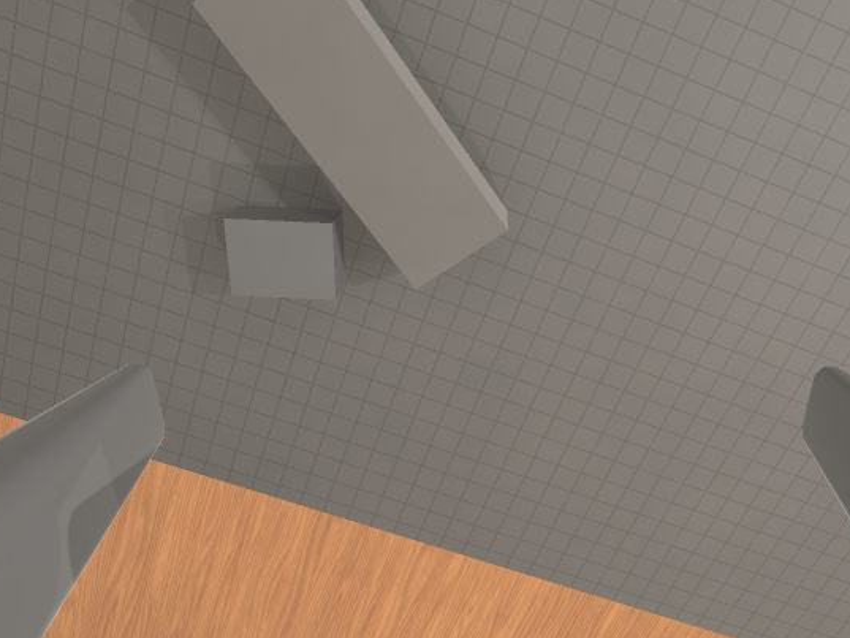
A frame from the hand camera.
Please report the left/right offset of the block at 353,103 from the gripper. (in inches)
2.0 in to the left, roughly.
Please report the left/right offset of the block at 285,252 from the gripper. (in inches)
3.3 in to the left, roughly.
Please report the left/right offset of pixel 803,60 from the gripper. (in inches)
5.0 in to the right, roughly.
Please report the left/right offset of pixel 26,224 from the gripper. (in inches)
8.1 in to the left, roughly.
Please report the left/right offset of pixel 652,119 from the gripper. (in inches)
2.7 in to the right, roughly.
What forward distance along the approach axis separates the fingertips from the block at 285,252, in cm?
Approx. 19.0 cm.
